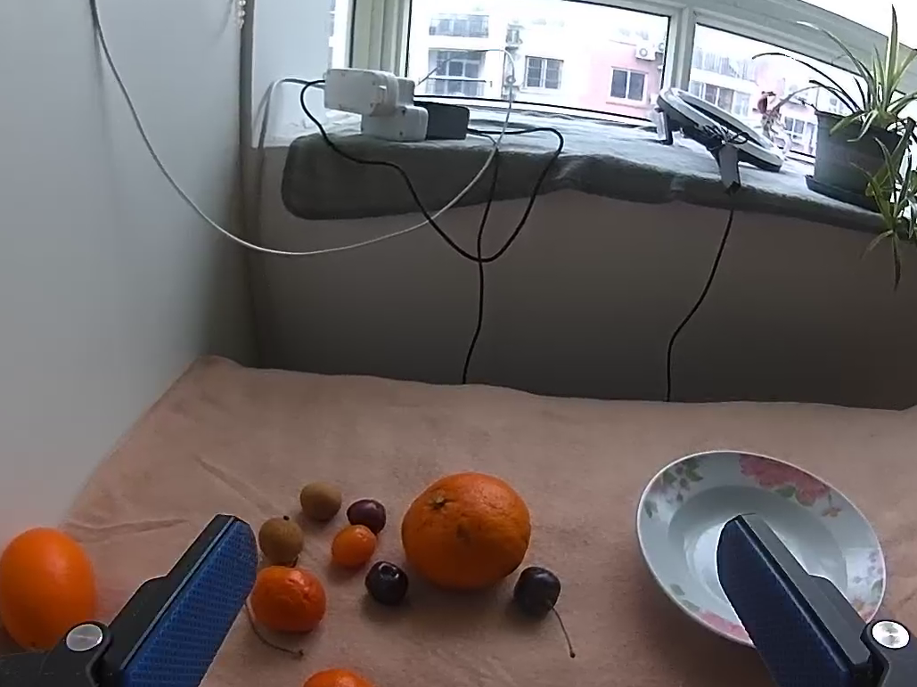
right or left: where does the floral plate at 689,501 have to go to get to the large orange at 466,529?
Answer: Left
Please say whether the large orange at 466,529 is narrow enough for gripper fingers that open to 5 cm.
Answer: No
